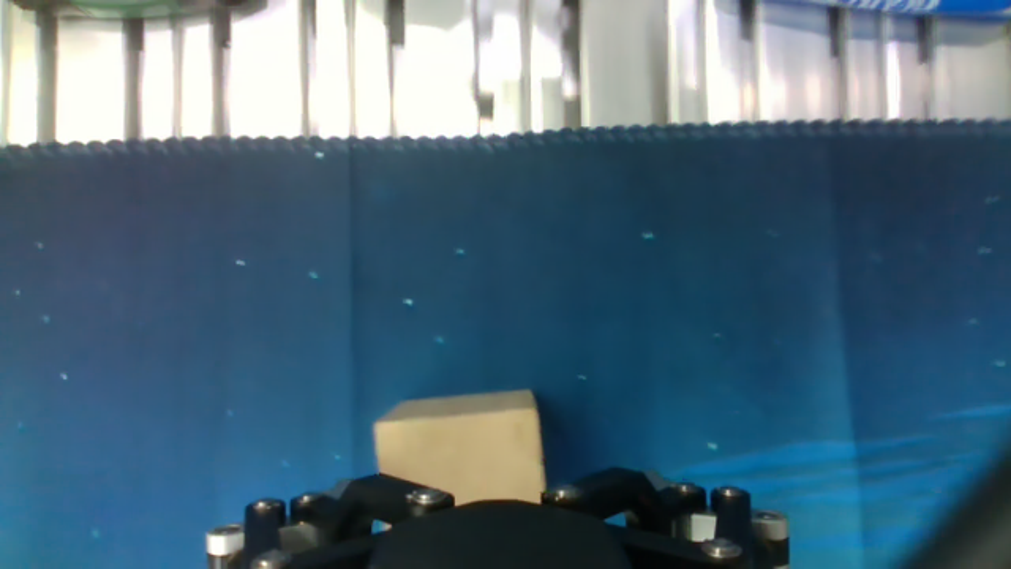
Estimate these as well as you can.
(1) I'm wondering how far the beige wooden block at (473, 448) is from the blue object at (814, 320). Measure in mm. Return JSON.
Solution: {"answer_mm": 165}
